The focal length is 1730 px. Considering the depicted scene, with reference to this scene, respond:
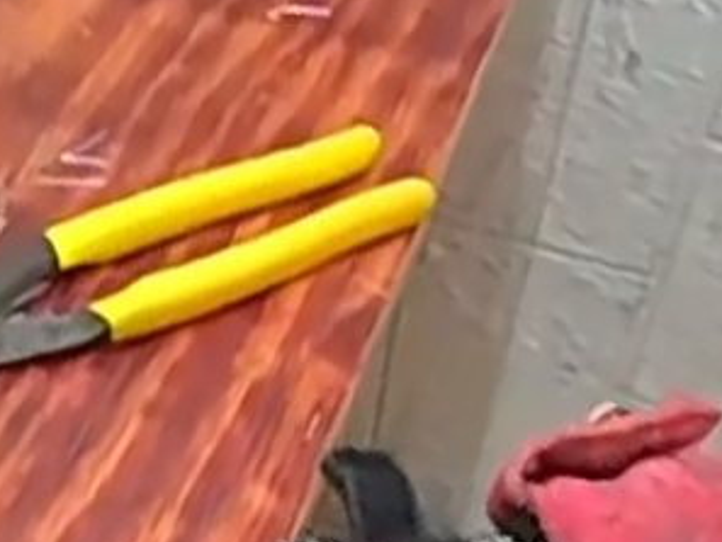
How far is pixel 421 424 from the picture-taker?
118.5cm

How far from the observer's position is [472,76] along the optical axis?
568 mm

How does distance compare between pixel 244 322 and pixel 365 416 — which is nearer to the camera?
pixel 244 322

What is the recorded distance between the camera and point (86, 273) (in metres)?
0.465

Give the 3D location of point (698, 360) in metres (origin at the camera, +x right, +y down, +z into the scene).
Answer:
(0.214, 0.057, 1.126)

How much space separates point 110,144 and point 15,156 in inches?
1.14

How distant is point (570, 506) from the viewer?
311 mm

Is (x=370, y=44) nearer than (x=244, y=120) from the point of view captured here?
No

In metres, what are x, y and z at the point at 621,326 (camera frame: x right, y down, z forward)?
(0.164, 0.035, 1.118)

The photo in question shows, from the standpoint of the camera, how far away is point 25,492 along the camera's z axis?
0.408m

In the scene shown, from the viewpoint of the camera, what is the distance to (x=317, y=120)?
0.535 m

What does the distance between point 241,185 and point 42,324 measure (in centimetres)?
7.5

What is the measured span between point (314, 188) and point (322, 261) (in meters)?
0.027

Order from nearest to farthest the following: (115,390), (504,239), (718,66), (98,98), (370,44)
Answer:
1. (115,390)
2. (98,98)
3. (370,44)
4. (718,66)
5. (504,239)

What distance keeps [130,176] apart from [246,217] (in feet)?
0.135

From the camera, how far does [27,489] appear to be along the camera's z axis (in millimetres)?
409

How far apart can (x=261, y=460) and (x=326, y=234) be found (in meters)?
0.078

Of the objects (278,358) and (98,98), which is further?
(98,98)

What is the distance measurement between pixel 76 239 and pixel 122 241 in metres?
0.013

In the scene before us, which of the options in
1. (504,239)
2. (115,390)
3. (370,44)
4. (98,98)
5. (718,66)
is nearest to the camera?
(115,390)

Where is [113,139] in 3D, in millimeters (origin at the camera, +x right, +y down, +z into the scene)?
(-74, -39, 515)

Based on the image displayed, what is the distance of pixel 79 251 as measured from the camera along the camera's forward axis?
45.8cm

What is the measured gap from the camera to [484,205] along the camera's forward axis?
1084 millimetres
